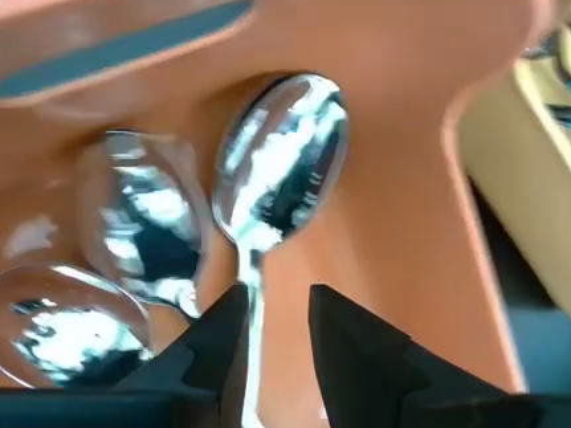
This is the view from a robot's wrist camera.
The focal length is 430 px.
Operator: dist the surface at column 117, row 162 to the surface at column 345, row 343?
Robot: Roughly 7.1 cm
Operator: At what distance from the camera does the surface at column 561, row 286 appear?
Robot: Roughly 18.9 cm
Operator: If you measured from the camera, would the surface at column 76, row 90 or the surface at column 468, row 174 be closer?
Robot: The surface at column 76, row 90
Operator: Could you tell me how far apart the surface at column 138, row 329 and the surface at column 402, row 272 really are?
Robot: Roughly 9.0 cm
Operator: Measured from the camera, is the surface at column 345, row 343 farther than the surface at column 117, row 162? Write 1 for yes and 0 for no.
Robot: 0
